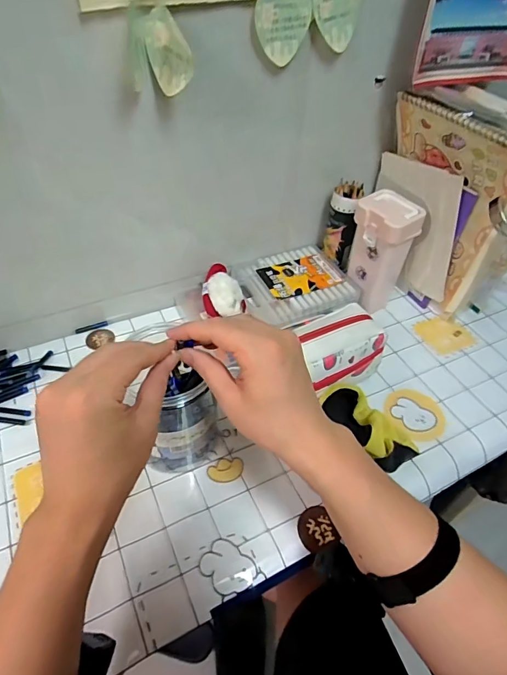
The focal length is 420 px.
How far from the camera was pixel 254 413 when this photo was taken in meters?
0.320

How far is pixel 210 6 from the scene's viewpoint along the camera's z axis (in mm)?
429

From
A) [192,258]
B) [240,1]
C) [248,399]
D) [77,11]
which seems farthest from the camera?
[192,258]

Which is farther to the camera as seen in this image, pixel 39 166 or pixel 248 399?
pixel 39 166

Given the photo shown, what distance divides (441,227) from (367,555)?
473mm

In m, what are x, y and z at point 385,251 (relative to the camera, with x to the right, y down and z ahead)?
(0.191, -0.124, 0.605)

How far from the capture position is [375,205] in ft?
1.933

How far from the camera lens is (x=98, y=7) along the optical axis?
0.385 metres

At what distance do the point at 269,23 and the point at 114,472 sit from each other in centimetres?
48.1

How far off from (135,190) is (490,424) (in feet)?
1.834

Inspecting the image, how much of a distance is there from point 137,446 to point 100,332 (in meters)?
0.368

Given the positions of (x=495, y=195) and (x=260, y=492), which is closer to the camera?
(x=260, y=492)

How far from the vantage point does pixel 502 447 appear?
0.546 metres

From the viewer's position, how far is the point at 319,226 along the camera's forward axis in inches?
28.08

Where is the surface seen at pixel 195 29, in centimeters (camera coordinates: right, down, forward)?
(-6.1, -32.3, 43.9)

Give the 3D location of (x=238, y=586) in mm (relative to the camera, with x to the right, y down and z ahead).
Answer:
(-15, 245, 413)

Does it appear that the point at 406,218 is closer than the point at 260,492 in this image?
No

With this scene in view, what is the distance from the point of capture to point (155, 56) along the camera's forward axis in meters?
0.426

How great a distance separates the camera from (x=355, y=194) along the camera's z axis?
2.115 ft

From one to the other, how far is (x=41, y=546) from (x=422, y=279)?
62.9cm

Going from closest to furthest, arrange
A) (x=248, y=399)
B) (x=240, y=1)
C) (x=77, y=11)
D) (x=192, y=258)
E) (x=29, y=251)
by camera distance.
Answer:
(x=248, y=399), (x=77, y=11), (x=240, y=1), (x=29, y=251), (x=192, y=258)

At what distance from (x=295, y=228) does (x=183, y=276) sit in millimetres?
202

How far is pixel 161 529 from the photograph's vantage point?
0.441 meters
